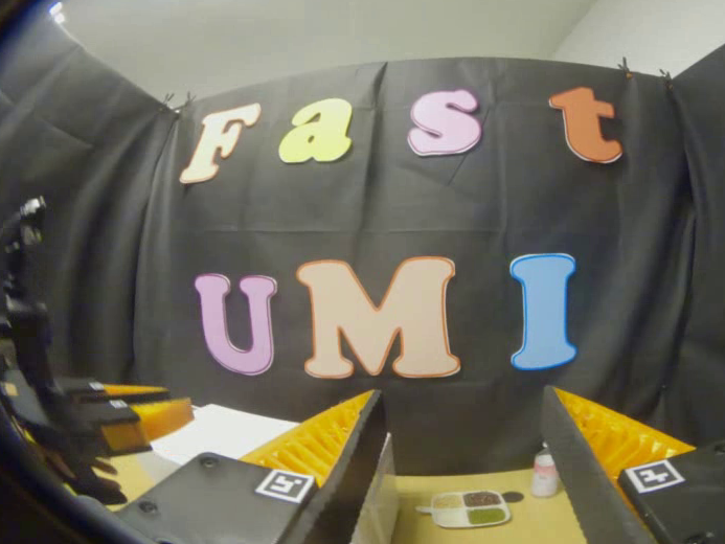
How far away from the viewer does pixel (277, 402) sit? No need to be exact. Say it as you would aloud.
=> Eighty-one centimetres
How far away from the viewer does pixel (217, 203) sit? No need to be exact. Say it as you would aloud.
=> Ninety-one centimetres
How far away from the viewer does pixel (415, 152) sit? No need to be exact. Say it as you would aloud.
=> Seventy-eight centimetres
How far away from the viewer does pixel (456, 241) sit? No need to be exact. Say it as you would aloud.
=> Seventy-three centimetres
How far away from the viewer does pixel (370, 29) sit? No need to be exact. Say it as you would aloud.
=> One hundred sixty-eight centimetres
